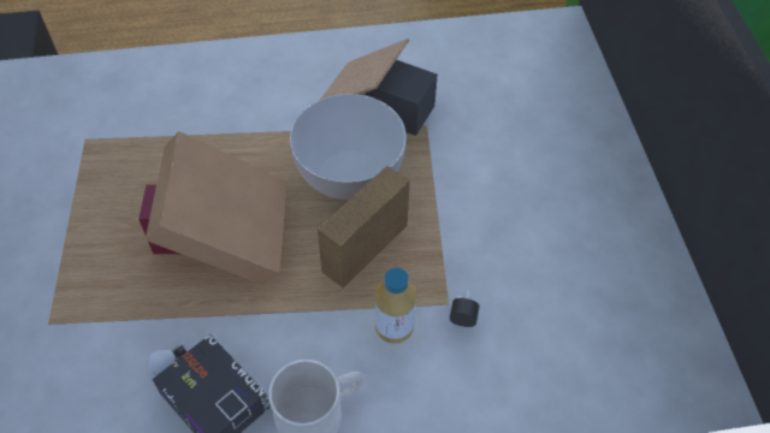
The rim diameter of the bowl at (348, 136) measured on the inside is 17 centimeters.
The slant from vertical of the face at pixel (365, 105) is 5 degrees.
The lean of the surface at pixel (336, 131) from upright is 33 degrees.
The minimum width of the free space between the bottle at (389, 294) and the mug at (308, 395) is 7 centimeters.
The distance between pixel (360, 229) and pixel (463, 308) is 17 centimeters.
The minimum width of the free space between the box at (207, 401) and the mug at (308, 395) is 1 centimeter.
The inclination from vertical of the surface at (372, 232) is 0 degrees.
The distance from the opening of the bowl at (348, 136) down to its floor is 9 centimeters.
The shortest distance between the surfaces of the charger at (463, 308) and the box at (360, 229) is 13 centimeters.
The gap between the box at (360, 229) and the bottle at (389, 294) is 7 centimeters.
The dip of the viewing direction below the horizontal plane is 55 degrees.
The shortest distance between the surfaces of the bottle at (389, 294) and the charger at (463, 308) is 5 centimeters.
